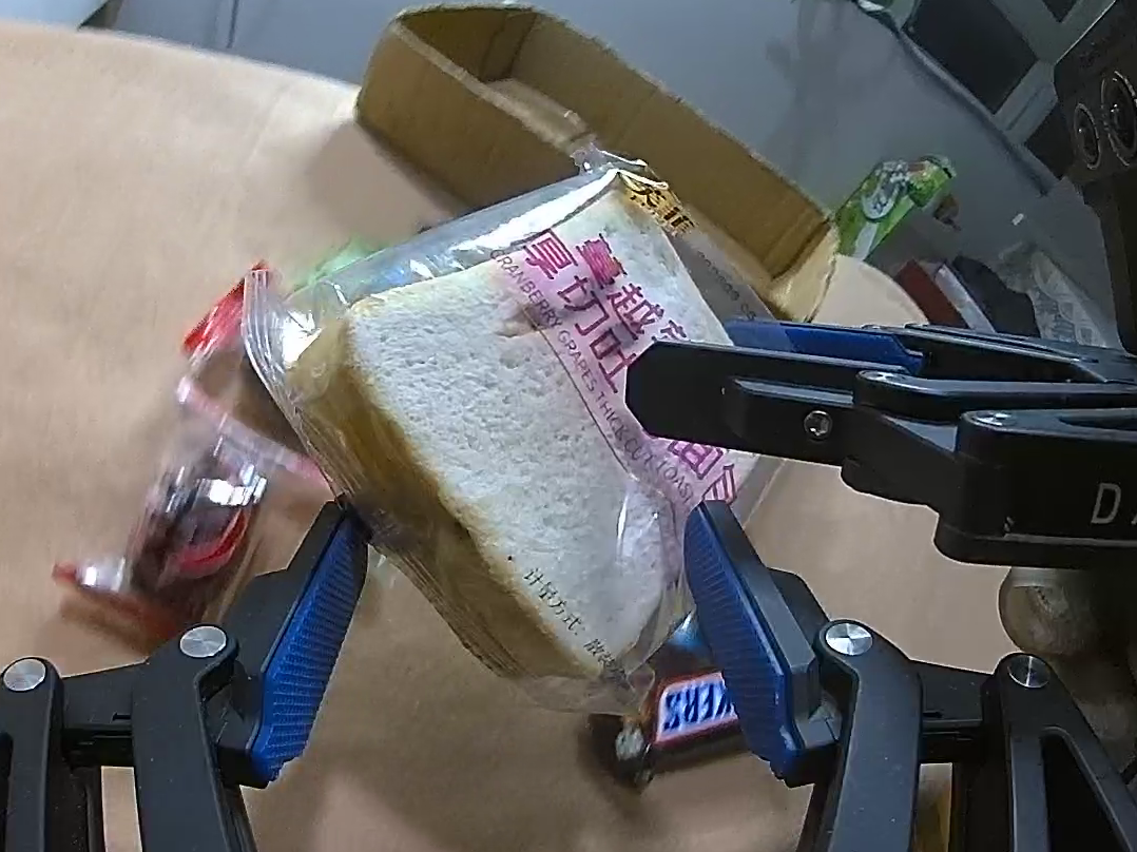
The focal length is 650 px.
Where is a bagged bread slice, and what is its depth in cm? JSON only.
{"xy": [477, 460], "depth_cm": 10.3}
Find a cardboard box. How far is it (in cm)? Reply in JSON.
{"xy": [483, 98], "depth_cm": 27.9}
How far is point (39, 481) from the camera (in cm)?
14.9
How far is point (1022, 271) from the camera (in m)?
1.081
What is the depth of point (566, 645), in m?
0.098
